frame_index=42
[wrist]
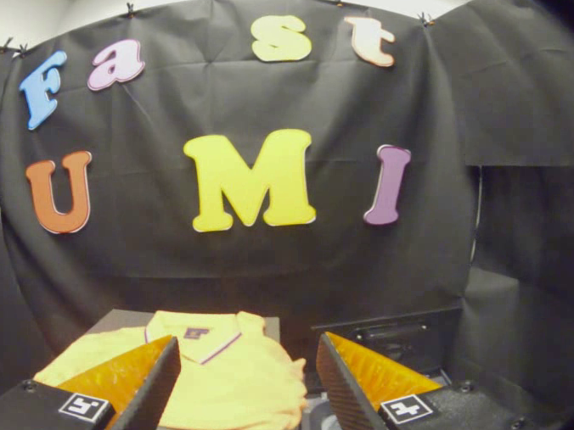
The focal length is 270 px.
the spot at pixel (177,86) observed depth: 0.709 metres
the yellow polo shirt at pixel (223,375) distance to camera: 0.296 metres
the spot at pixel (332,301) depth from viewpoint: 0.890 metres
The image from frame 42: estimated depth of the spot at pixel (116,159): 0.731 metres
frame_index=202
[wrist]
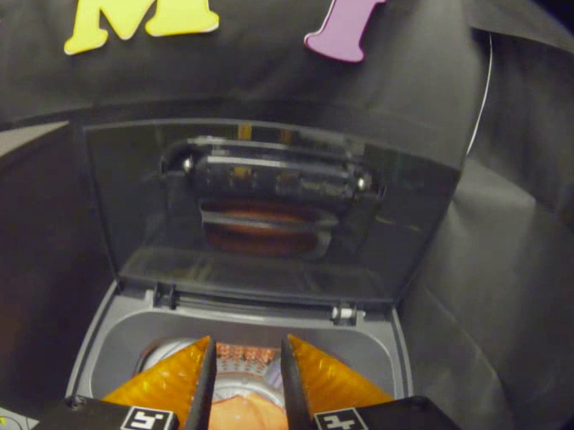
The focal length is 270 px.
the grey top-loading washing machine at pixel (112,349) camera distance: 0.213 metres
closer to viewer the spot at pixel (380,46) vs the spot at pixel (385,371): the spot at pixel (385,371)
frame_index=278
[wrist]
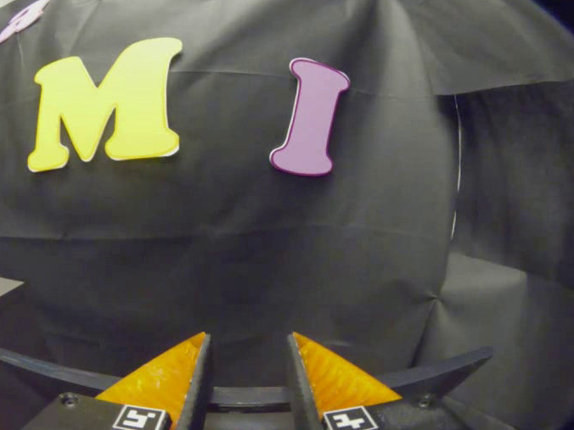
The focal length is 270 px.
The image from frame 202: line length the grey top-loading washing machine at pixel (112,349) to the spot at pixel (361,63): 0.644 metres
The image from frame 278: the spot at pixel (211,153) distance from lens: 0.402 metres
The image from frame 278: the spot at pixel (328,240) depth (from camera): 0.462 metres
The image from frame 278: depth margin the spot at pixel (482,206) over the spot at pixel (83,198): 0.090 metres
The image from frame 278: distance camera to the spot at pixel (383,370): 0.513 metres
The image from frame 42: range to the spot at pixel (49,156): 0.682 metres
